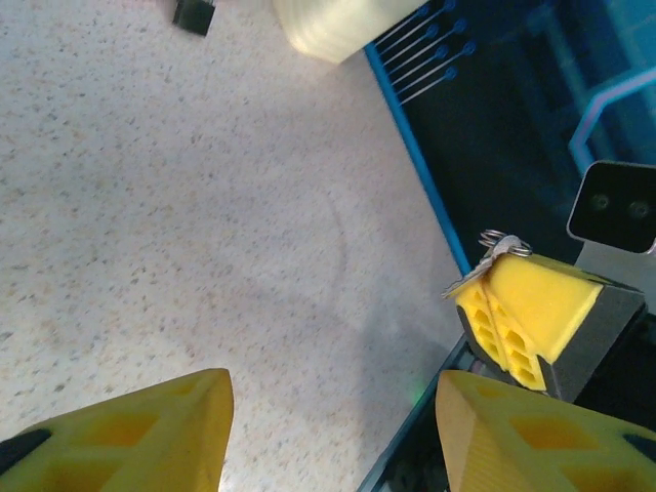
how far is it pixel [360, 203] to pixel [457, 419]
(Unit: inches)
16.0 inches.
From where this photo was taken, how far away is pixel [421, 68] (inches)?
25.7 inches.
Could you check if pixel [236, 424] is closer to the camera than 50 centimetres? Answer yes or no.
Yes.
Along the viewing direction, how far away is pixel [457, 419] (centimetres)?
8.0 centimetres.
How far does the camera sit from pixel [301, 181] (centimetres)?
40.7 centimetres.
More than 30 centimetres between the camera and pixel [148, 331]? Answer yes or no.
No.
